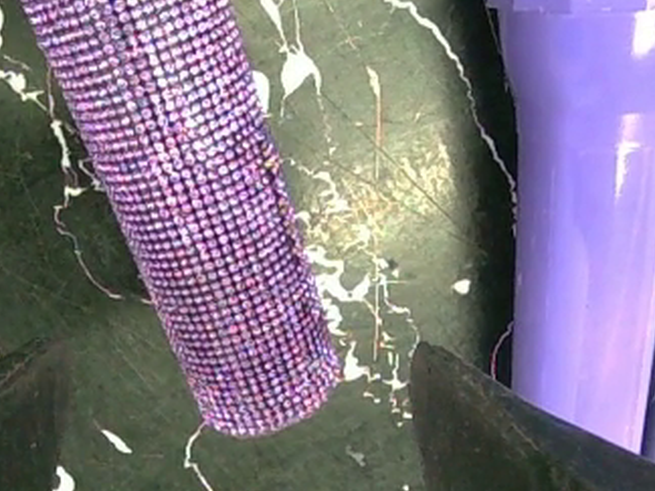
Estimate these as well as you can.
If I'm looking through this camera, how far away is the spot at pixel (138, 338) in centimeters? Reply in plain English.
20.2 cm from the camera.
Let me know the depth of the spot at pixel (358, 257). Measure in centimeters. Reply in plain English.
It's 20.9 cm away.
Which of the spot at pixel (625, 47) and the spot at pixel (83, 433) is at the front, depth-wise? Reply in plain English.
The spot at pixel (625, 47) is closer to the camera.
